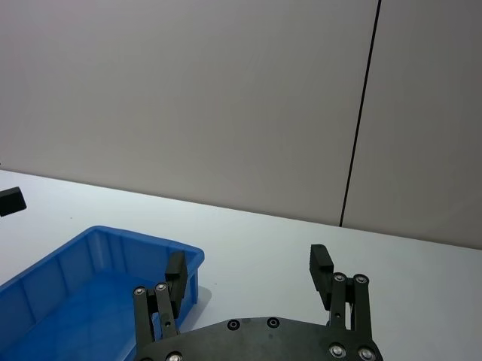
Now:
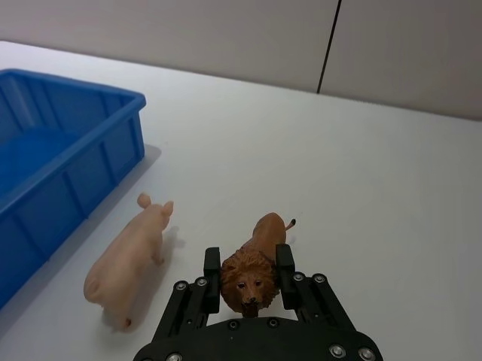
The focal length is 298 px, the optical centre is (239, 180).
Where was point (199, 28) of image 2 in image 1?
[237, 175]
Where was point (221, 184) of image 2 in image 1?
hidden
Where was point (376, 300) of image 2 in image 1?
out of view
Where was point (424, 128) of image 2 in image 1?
[443, 262]
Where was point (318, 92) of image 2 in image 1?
[340, 225]
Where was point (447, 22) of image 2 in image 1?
[444, 175]
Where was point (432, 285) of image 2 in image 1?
out of view
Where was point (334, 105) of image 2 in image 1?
[357, 239]
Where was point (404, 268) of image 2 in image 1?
out of view
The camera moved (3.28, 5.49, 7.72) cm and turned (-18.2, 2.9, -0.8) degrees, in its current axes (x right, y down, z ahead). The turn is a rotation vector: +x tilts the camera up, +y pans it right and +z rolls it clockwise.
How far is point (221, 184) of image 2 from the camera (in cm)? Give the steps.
Match in image 1: hidden, so can't triangulate
Depth ≈ 32.1 cm
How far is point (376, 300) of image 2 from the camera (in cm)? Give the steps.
Match in image 1: out of view, so can't triangulate
Depth ≈ 22.9 cm
